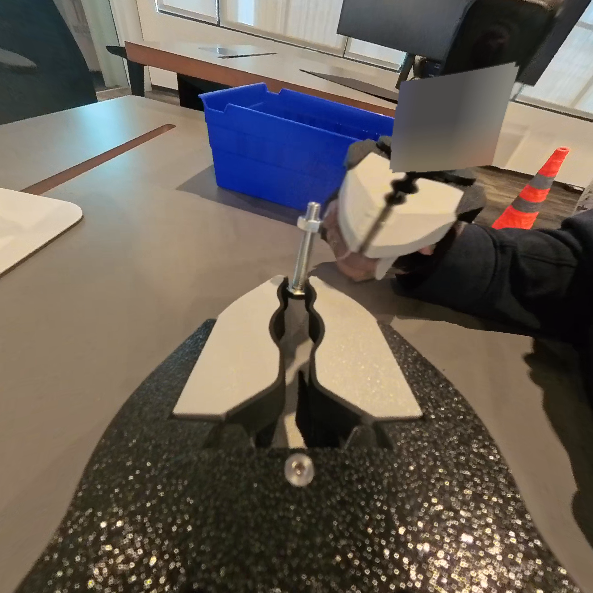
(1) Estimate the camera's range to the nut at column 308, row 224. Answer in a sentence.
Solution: The camera sees the nut at column 308, row 224 at a depth of 10.3 cm.
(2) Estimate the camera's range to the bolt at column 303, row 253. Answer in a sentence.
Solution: The camera sees the bolt at column 303, row 253 at a depth of 11.2 cm.
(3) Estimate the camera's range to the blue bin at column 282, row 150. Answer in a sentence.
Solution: The camera sees the blue bin at column 282, row 150 at a depth of 29.5 cm.
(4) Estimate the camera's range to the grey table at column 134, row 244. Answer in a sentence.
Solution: The camera sees the grey table at column 134, row 244 at a depth of 24.3 cm.
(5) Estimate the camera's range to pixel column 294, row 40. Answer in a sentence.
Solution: The camera sees pixel column 294, row 40 at a depth of 298.5 cm.
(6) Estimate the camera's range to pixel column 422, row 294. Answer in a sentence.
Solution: The camera sees pixel column 422, row 294 at a depth of 26.0 cm.
